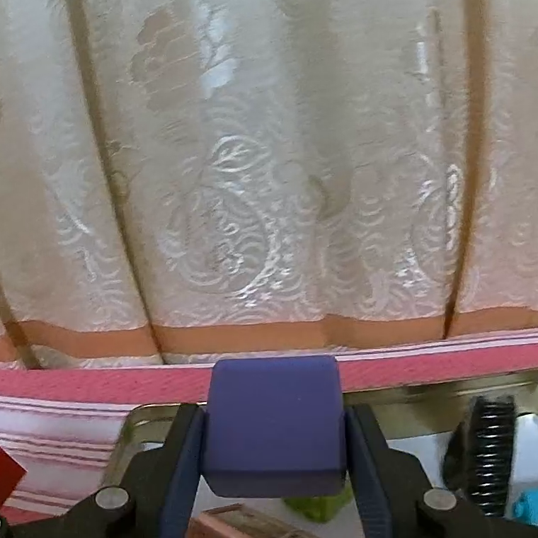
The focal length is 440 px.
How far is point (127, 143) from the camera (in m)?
0.316
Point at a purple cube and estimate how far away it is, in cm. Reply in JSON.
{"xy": [276, 414], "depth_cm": 11.6}
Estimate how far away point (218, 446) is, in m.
0.112
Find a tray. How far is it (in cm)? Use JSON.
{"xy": [410, 410], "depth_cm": 26.4}
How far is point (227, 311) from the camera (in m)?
0.374
